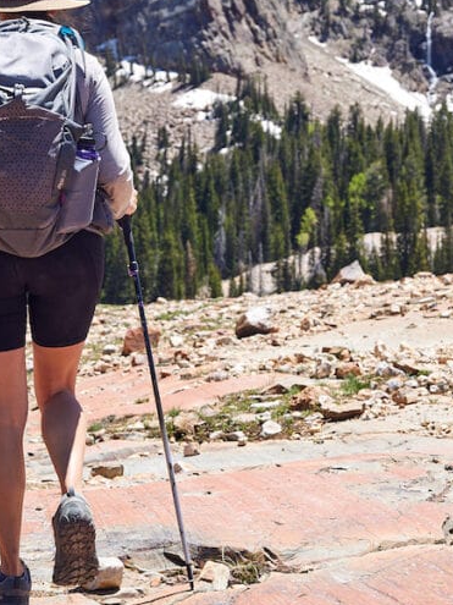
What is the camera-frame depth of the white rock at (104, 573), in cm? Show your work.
Edge pixels: (84, 585), (122, 584)
Actual size across the view: about 14.9 cm
Size in the image = sqrt((122 - 84)^2 + (585 - 584)^2) = 38 px
Focal length: about 910 px
Depth = focal length * actual size / size in the image = 910 * 14.9 / 38 = 356.8 cm
